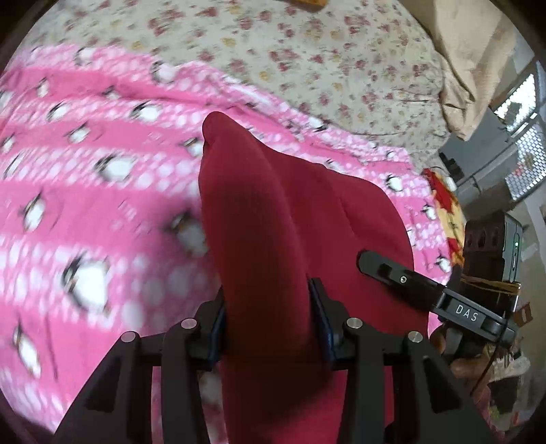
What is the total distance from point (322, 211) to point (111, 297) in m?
0.186

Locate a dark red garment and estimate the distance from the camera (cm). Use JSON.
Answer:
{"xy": [273, 212], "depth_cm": 10.0}

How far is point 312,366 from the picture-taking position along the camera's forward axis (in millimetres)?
81

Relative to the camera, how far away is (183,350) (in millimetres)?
58

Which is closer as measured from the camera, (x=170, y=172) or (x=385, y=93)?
(x=170, y=172)

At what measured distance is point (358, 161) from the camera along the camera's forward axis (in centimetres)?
45.8

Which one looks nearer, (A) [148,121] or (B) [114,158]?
(B) [114,158]

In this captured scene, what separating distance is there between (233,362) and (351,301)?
87 millimetres

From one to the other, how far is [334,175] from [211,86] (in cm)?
27.3

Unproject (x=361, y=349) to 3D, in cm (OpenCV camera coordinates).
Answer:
(3.0, 4.2, 5.9)

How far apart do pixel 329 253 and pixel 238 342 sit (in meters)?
0.086

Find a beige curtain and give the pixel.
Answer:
[478, 68]

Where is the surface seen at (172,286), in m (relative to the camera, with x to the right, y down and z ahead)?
(-0.086, 0.048, 0.159)

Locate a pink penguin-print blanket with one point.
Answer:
(85, 178)

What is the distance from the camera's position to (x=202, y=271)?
0.587 feet

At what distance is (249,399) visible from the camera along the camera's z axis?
0.073 meters

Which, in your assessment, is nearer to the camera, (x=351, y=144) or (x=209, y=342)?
(x=209, y=342)

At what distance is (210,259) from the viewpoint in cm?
18.9

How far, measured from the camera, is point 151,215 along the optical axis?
180 mm

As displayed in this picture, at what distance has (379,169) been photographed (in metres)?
0.471
